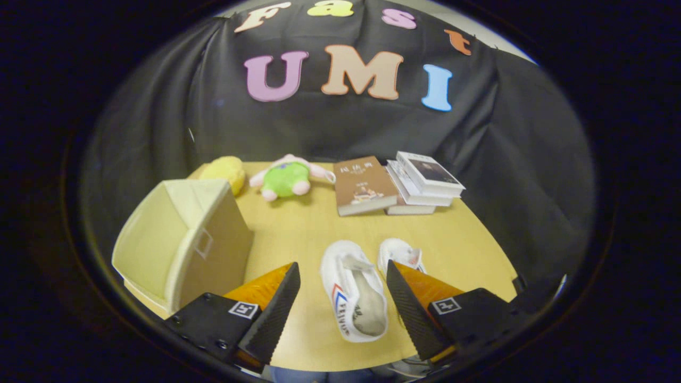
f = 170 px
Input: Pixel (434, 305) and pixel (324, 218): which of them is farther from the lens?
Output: pixel (324, 218)
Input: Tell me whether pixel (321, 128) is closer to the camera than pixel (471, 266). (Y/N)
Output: N.
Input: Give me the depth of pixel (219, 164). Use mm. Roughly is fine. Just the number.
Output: 451
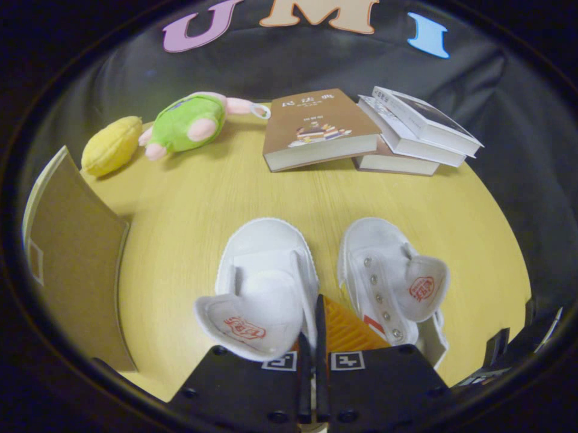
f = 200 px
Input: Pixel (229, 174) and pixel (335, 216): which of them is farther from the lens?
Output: pixel (229, 174)
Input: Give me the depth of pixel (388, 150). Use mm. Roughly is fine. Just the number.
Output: 273
